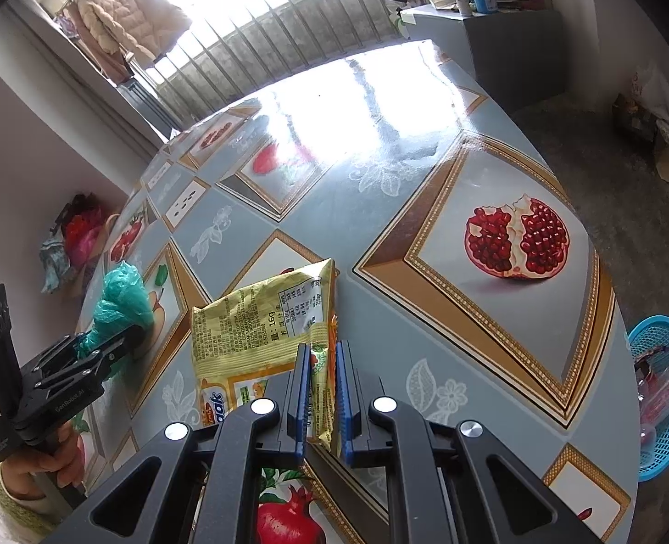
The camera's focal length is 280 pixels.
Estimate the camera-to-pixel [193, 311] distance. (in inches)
6.1 in
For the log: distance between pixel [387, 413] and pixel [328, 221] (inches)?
5.1 in
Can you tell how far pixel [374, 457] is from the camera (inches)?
2.4 in
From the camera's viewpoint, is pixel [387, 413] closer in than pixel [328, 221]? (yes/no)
yes
